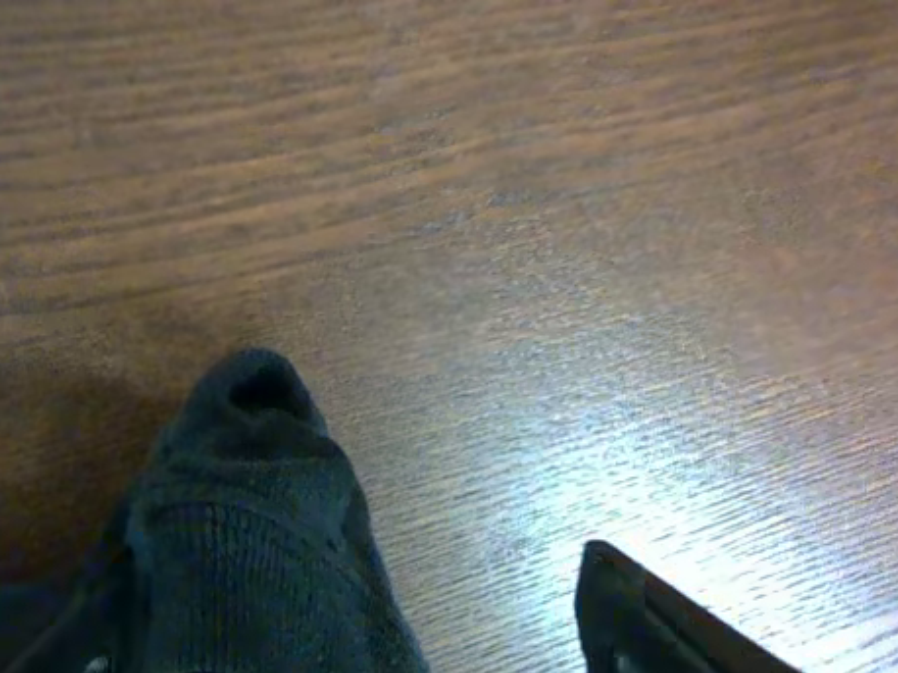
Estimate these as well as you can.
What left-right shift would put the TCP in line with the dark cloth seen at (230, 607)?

left: 1.7 centimetres

